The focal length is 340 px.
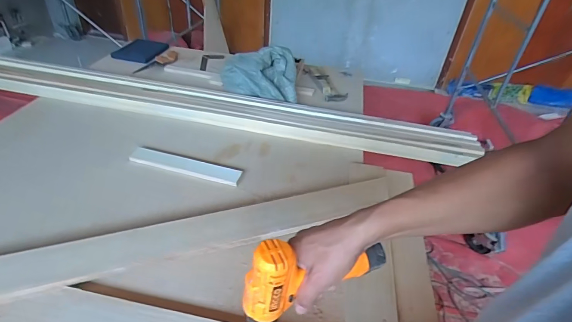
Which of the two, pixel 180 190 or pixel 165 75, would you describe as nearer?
pixel 180 190

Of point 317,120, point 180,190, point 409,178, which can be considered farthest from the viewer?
point 317,120

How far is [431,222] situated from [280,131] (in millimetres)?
776

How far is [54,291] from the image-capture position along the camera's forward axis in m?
0.651

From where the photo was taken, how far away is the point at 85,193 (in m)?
0.901

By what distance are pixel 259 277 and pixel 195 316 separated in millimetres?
319

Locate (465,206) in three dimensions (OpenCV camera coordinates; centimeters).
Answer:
(21.7, 5.5, 41.8)

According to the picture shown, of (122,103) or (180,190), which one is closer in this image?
(180,190)

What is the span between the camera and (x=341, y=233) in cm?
43.1

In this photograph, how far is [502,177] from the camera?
0.404m

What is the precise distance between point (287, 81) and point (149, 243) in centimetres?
77.7

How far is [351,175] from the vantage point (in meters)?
1.003

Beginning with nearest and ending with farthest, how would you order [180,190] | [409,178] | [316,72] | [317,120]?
[180,190]
[409,178]
[317,120]
[316,72]

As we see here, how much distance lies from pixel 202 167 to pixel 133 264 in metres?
0.347

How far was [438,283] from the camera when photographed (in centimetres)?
165.6

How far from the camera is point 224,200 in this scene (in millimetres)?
933

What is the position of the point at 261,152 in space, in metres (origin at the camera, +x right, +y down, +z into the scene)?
(-0.077, -0.028, 1.075)

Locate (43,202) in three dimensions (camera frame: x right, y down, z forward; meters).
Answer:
(-0.628, 0.107, 0.869)

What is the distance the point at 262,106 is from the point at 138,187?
509mm

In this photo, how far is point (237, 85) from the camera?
1302 millimetres

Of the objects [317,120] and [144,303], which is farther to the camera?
[317,120]

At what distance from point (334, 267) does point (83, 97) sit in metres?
1.159

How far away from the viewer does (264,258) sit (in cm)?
39.9
